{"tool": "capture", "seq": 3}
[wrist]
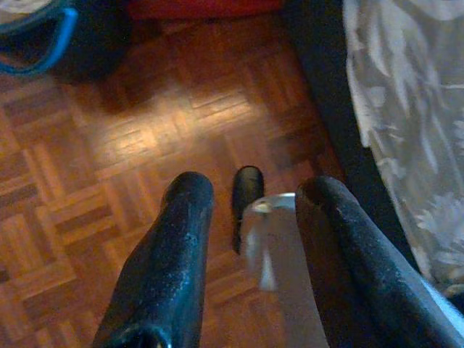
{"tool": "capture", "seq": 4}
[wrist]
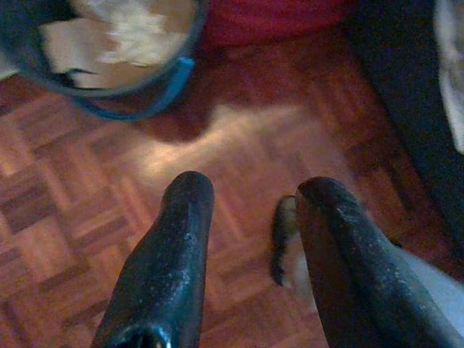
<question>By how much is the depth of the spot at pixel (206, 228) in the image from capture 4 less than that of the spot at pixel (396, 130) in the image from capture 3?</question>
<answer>309 mm.</answer>
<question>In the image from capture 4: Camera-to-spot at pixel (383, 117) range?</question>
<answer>615 mm.</answer>
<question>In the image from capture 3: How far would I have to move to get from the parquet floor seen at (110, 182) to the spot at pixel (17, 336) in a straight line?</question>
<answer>375 mm.</answer>
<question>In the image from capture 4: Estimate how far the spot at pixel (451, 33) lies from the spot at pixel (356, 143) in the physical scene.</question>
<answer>258 mm.</answer>
